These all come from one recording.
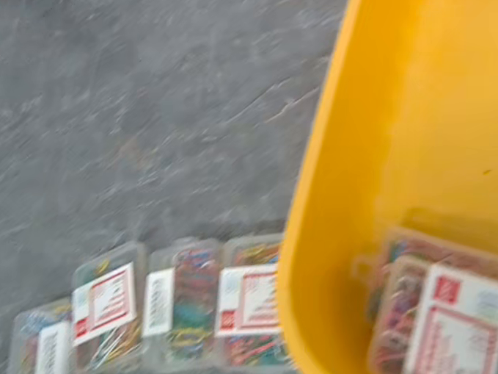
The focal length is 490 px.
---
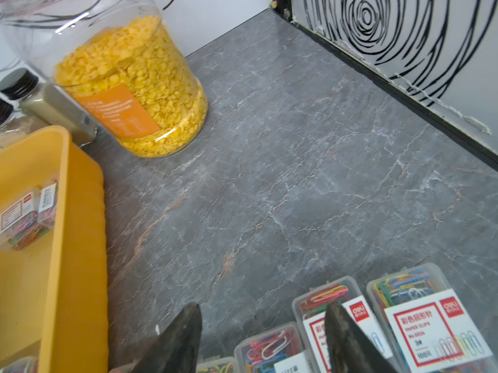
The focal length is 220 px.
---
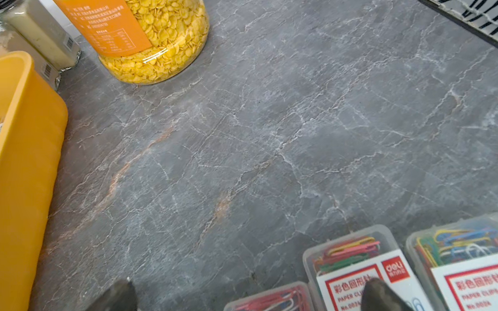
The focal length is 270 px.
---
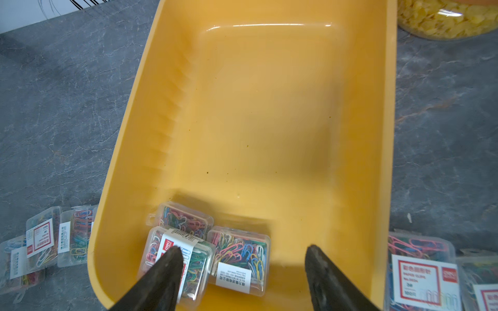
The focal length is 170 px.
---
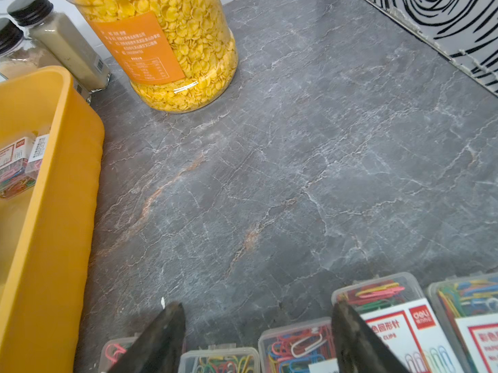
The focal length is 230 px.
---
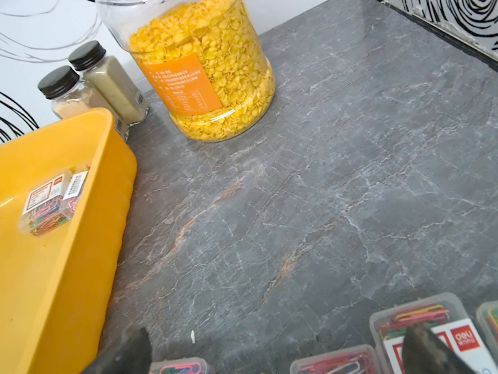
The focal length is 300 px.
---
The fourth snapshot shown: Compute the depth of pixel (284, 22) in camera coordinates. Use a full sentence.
From where the picture was taken, pixel (284, 22) is about 23.1 cm away.
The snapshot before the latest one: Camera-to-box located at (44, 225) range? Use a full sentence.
Seen from the camera, the box located at (44, 225) lies at a depth of 17.3 cm.
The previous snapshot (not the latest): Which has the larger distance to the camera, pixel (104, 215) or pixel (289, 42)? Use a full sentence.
Depth comparison of pixel (104, 215) and pixel (289, 42): the farther is pixel (289, 42).
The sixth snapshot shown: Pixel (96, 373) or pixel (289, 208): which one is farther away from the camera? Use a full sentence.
Of pixel (96, 373) and pixel (289, 208), the more distant from the viewpoint is pixel (289, 208).
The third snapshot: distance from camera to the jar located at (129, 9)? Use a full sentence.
Judging by eye, the jar located at (129, 9) is 23.5 cm from the camera.
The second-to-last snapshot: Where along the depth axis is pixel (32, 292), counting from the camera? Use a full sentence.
Pixel (32, 292) has a depth from the camera of 15.6 cm.
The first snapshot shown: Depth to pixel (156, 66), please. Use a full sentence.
The picture puts pixel (156, 66) at a depth of 44.4 cm.
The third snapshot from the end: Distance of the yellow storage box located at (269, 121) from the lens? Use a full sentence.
The range from the camera to the yellow storage box located at (269, 121) is 22.4 cm.
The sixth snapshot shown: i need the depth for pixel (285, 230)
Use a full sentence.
In camera coordinates, pixel (285, 230) has a depth of 25.5 cm.
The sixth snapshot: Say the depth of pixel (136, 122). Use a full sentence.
Pixel (136, 122) has a depth from the camera of 44.2 cm.
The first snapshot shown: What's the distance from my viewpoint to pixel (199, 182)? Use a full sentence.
The camera sees pixel (199, 182) at a depth of 37.3 cm.
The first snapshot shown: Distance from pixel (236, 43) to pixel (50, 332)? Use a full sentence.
The real-world distance between pixel (50, 332) and pixel (236, 43) is approximately 23.8 cm.
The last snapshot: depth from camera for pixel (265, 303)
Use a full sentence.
The camera sees pixel (265, 303) at a depth of 22.8 cm.
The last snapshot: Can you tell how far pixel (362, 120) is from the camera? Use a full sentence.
Seen from the camera, pixel (362, 120) lies at a depth of 29.1 cm.
